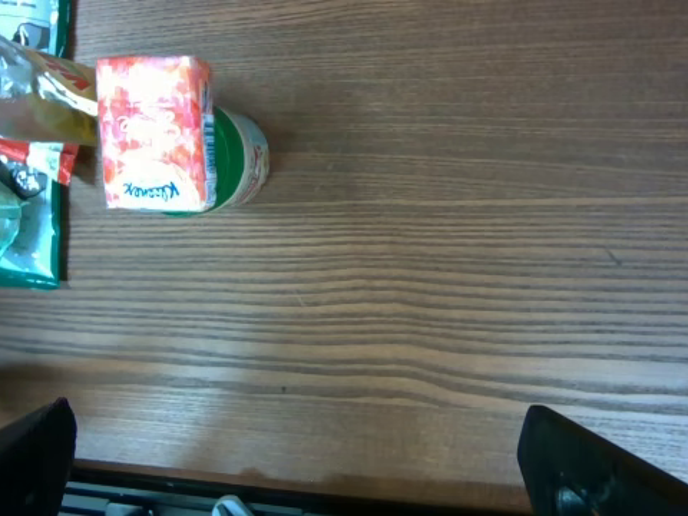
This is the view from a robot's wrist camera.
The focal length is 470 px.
Does pixel (518, 217) appear closer to the camera than pixel (174, 189) in this picture? Reply YES or NO.
NO
In three-dimensional space, how far apart are pixel (661, 222) and pixel (135, 195)? (Unit: cm)
around 31 cm
I want to know how far pixel (19, 99) is from the camera. (Unit: cm)
around 21 cm
How far would I have to move to get from pixel (174, 189) to pixel (19, 99) in a straight line? (Unit: cm)
around 8 cm
Based on this photo, what's the distance between pixel (589, 181) and pixel (459, 111)? (Unit: cm)
around 9 cm
